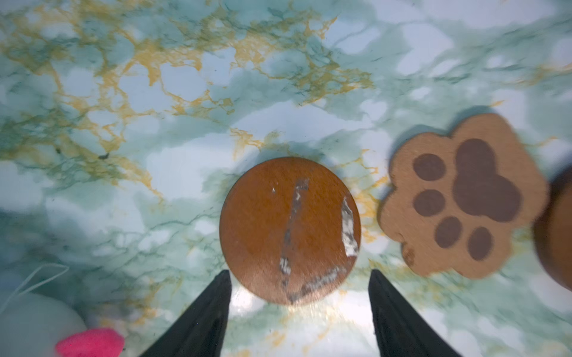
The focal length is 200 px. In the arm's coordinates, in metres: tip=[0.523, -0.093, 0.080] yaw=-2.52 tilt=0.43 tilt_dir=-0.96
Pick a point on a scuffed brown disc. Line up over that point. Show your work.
Scuffed brown disc: pixel (289, 201)
Where the gripper would land: (295, 239)
Error right in the picture ≈ -0.004 m
Error up in the picture ≈ 0.025 m
Picture right, in the arm's axes = (cos(yaw), sin(yaw)) = (cos(-2.52), sin(-2.52)) = (-0.813, -0.582)
Picture up, in the arm's axes = (-sin(yaw), cos(yaw)) = (0.582, -0.813)
Move = error right × picture right + error up × picture up = -0.004 × (-0.813, -0.582) + 0.025 × (0.582, -0.813) = (0.018, -0.018) m
Target = tip + move = (0.523, -0.093) + (0.018, -0.018) = (0.541, -0.111) m
Distance to move = √(0.018² + (-0.018)²) = 0.025 m
Lined up before moving (within 0.02 m)? 0.025 ≥ 0.02, so no
